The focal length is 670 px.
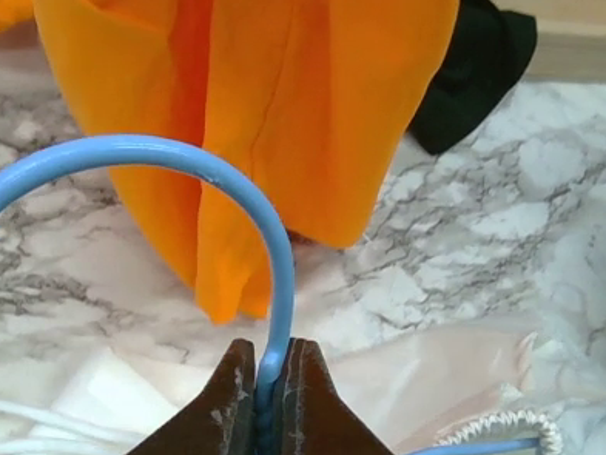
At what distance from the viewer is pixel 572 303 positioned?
459 millimetres

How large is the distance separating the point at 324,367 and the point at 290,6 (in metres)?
0.150

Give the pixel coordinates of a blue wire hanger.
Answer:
(113, 151)

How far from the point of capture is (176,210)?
29.2 centimetres

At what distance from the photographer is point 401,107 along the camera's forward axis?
242 mm

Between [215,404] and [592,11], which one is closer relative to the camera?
[215,404]

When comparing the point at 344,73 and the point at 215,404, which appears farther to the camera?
the point at 344,73

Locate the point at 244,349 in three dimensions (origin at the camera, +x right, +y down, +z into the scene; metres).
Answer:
(-0.012, 0.025, 0.133)

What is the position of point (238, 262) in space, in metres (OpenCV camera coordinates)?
(-0.028, 0.016, 0.290)

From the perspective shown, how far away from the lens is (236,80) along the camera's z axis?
24.3 cm

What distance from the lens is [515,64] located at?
0.492 meters

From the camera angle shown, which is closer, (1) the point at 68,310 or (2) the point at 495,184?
(1) the point at 68,310

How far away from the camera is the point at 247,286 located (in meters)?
0.330

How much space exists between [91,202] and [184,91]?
0.534ft

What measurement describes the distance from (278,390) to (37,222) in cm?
28.8

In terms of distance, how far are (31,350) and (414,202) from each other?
0.258m

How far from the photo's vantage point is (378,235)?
16.98 inches

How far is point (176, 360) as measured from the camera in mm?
349
